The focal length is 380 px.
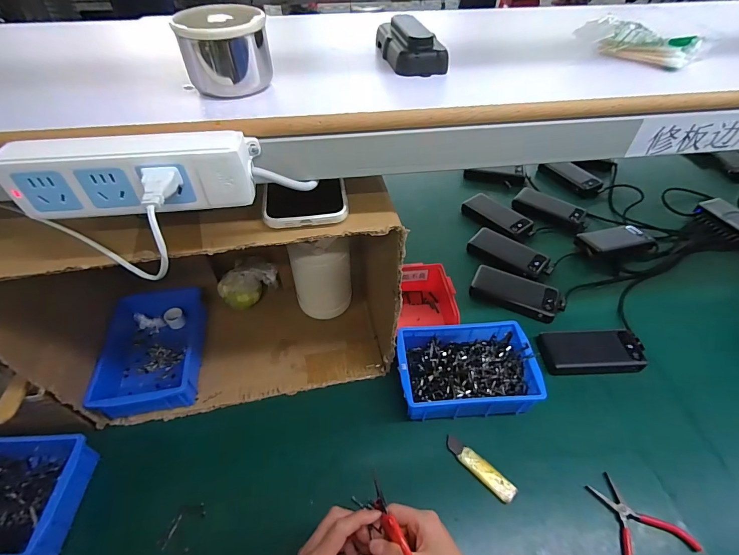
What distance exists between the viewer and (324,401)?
0.599 m

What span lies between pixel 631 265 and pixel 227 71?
83.6 cm

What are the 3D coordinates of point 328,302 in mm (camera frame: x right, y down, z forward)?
(-71, 44, 654)

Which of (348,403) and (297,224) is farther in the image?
(348,403)

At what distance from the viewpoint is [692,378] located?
605 mm

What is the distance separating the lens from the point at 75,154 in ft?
0.859

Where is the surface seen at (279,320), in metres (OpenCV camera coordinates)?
(-0.170, 0.081, 0.708)

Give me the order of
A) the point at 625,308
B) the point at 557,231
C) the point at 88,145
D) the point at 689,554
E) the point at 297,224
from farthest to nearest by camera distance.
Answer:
the point at 557,231 → the point at 625,308 → the point at 689,554 → the point at 297,224 → the point at 88,145

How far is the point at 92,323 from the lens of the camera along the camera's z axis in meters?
0.556

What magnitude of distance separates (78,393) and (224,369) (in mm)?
196

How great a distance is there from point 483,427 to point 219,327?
18.99 inches

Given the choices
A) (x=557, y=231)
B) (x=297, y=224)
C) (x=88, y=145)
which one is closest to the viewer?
(x=88, y=145)

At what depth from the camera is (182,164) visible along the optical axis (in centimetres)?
27.3

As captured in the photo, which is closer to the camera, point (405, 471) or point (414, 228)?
point (405, 471)

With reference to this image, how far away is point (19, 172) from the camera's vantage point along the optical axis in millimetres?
264

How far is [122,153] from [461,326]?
0.521m

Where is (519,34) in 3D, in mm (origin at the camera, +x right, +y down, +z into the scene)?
(346, -561, 868)

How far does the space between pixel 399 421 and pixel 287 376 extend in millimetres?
195

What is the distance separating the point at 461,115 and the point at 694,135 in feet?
0.757

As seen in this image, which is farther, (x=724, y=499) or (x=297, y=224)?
(x=724, y=499)

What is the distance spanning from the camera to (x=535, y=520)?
1.598 ft

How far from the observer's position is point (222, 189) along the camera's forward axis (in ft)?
0.953

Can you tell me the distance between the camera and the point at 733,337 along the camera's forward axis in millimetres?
691
